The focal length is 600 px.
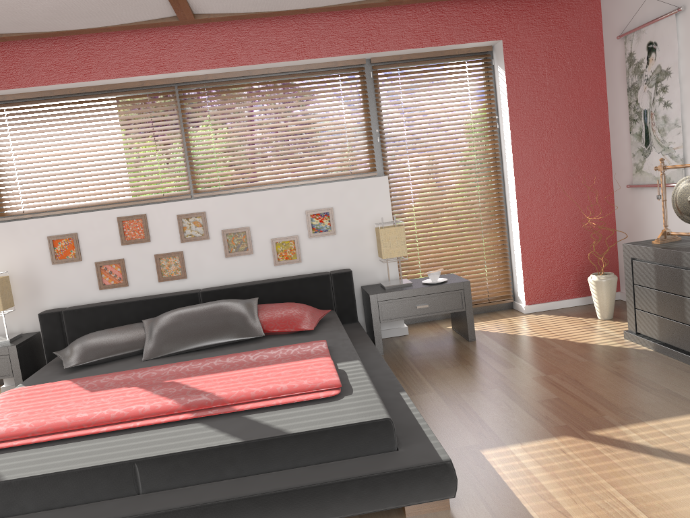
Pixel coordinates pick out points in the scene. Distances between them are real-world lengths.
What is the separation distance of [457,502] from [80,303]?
10.3 feet

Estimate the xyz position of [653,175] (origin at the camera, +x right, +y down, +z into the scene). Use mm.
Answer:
(2149, -583, 4156)

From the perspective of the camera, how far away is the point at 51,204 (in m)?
4.40

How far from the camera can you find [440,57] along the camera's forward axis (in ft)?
15.3

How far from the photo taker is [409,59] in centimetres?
457

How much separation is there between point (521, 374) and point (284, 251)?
189cm

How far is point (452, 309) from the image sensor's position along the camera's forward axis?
13.4 feet

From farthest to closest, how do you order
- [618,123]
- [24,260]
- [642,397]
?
1. [618,123]
2. [24,260]
3. [642,397]

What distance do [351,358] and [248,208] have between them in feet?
5.65

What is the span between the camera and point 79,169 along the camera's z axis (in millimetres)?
4454

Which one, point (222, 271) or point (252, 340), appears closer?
point (252, 340)

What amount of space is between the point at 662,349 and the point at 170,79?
3.72m

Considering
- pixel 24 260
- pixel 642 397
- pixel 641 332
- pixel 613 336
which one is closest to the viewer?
pixel 642 397

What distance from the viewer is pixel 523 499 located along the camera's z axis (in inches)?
82.6

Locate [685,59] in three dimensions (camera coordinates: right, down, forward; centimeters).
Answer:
(212, -124, 372)

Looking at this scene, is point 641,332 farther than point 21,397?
Yes

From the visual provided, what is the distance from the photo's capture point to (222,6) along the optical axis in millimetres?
3745

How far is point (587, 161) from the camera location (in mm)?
4657

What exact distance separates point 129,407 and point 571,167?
12.0 feet

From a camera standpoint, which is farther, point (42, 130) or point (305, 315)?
point (42, 130)

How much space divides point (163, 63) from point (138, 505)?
3.18 metres

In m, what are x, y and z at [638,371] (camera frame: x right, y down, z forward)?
(1.56, 0.60, 3.18)

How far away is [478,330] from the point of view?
438cm
